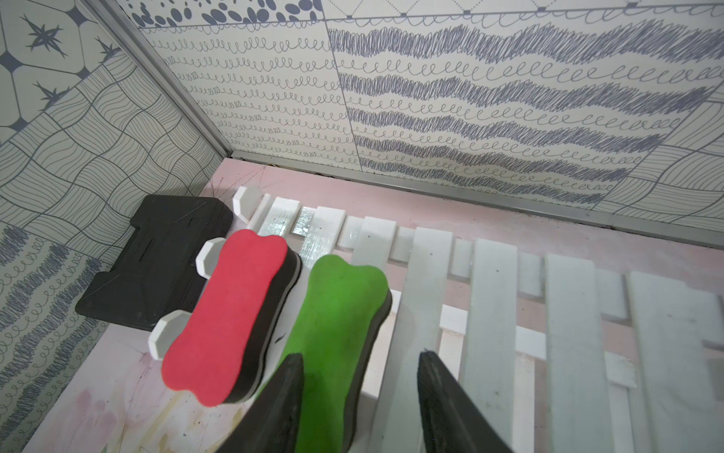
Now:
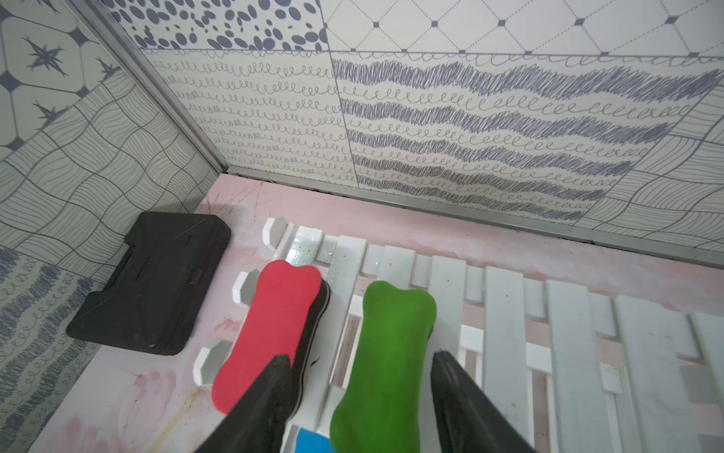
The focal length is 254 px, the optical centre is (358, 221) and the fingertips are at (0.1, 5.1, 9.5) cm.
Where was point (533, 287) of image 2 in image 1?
[529, 261]
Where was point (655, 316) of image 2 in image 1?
[677, 295]
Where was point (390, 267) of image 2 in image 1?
[368, 239]
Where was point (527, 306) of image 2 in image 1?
[521, 283]
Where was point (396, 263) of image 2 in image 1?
[375, 235]
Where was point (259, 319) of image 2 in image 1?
[218, 292]
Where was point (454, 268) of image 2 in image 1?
[438, 240]
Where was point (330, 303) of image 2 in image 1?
[301, 277]
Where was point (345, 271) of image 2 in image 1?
[321, 244]
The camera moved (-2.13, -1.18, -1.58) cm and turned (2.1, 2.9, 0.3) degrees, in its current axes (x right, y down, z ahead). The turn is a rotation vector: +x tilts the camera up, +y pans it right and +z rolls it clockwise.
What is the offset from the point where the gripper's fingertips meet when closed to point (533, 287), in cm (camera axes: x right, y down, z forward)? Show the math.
In image 1: (529, 261)
Lens distortion: small
Without the rotation = (529, 261) rotated by (-2.1, -2.9, -0.3) degrees = (512, 268)
Shift in x = 512 - 533 = -21 px
Pixels from centre = 512 - 358 = 154 px
Depth = (focal length · move right - pixels from centre · move ahead) / shift = (254 · (-2.13) - 154 · (-1.58)) / (-21) = (-541.02 - (-243.32)) / (-21) = -297.7 / (-21) = 14.2 cm
Right of the camera ≈ 9.8 cm
Down from the camera ≈ 3.4 cm
From the fingertips = (right, down, depth) - fingertips = (9.8, 3.4, 14.2) - (0.1, 5.1, 9.5) = (9.7, -1.7, 4.7) cm
Is that point where the fingertips would close? no
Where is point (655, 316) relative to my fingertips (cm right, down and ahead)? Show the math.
In image 1: (677, 295)
Lens distortion: small, but non-square pixels can throw off triangulation
Depth ≈ 12.5 cm
Right of the camera ≈ 14.7 cm
Down from the camera ≈ 4.4 cm
From the fingertips = (right, down, depth) - fingertips = (14.7, 4.4, 12.5) - (0.1, 5.1, 9.5) = (14.6, -0.7, 3.0) cm
Is that point where the fingertips would close? no
